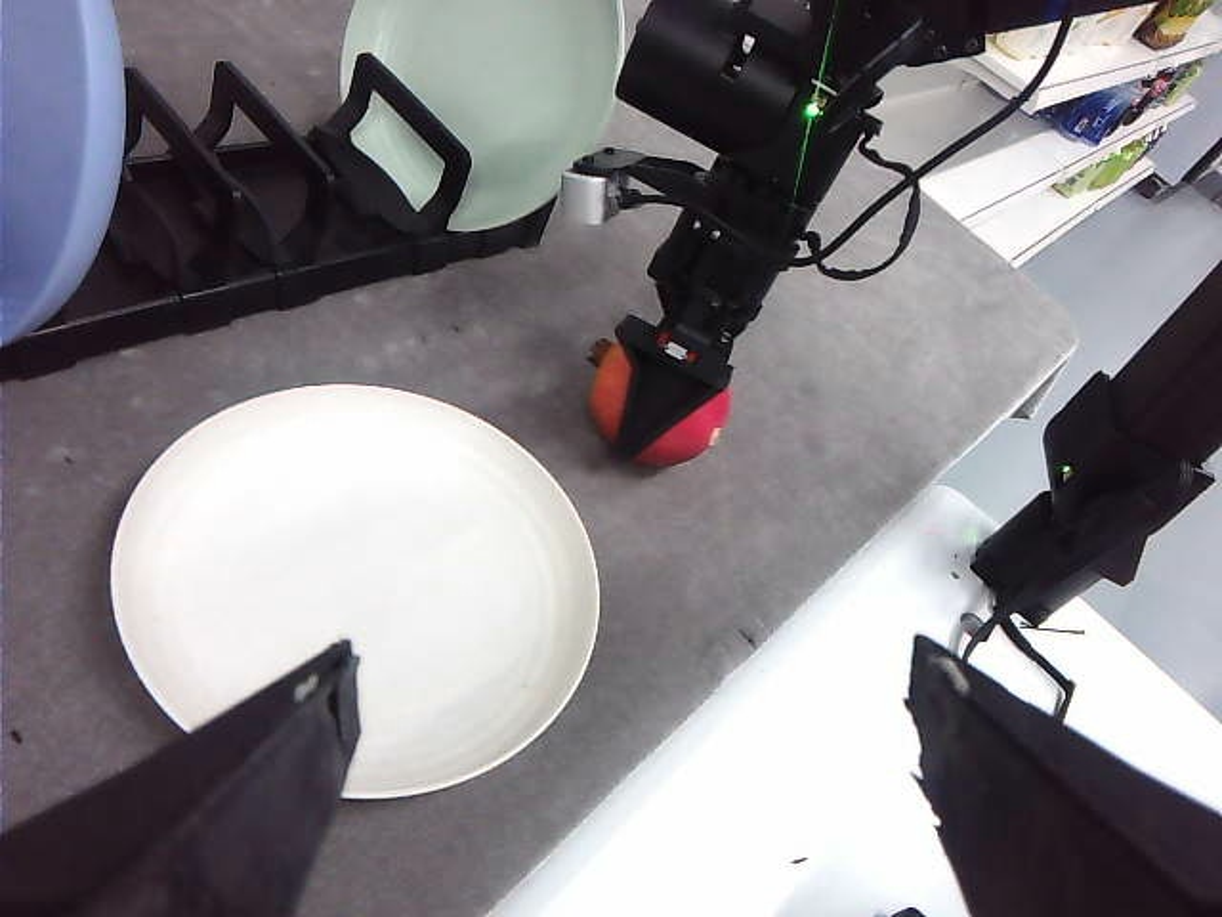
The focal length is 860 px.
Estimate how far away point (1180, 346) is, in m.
0.431
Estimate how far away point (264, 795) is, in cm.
9.4
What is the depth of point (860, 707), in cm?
46.7
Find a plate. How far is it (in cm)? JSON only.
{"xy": [325, 514], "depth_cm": 40.6}
